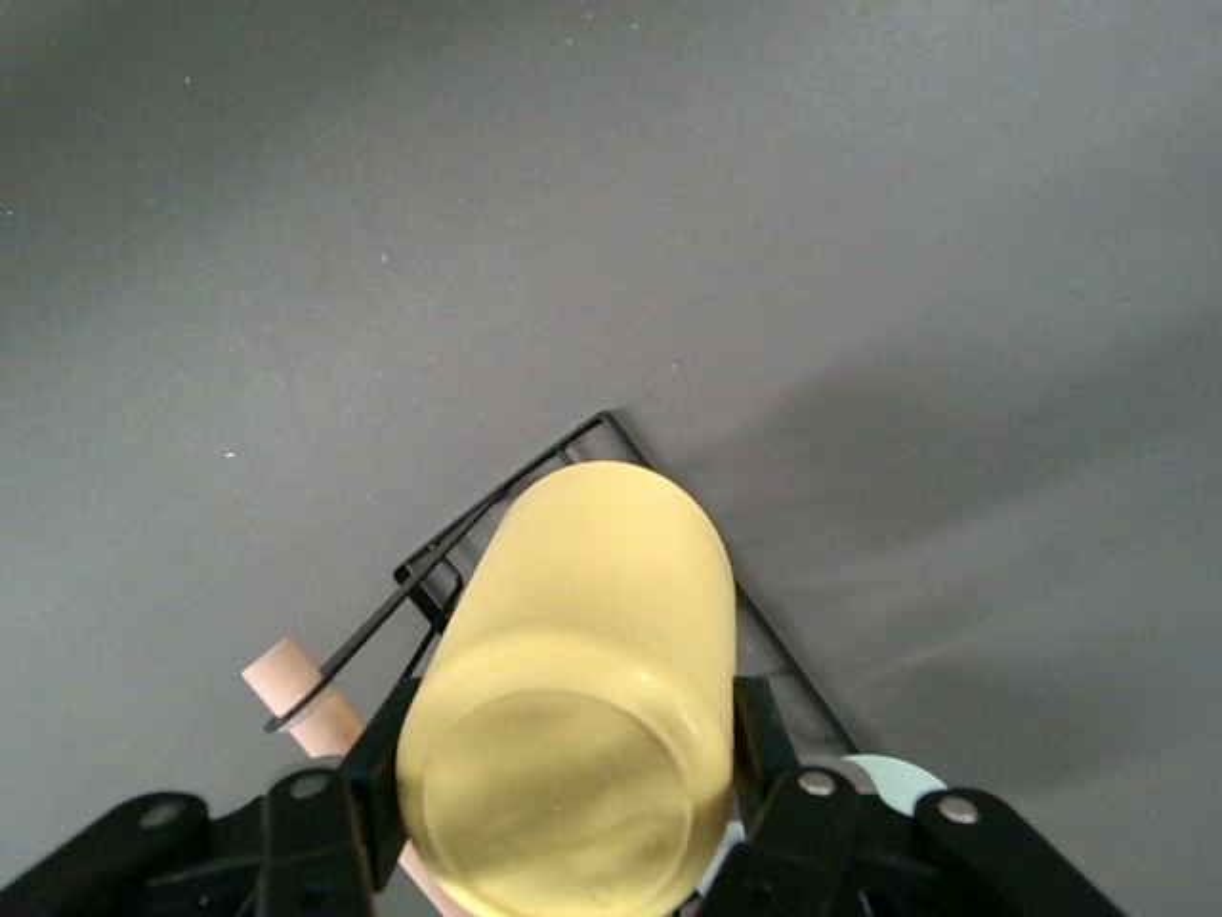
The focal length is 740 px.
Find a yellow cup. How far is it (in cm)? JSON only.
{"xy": [566, 740], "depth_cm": 11.8}
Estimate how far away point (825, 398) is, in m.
0.317
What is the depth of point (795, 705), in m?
0.352
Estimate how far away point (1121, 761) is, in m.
0.339
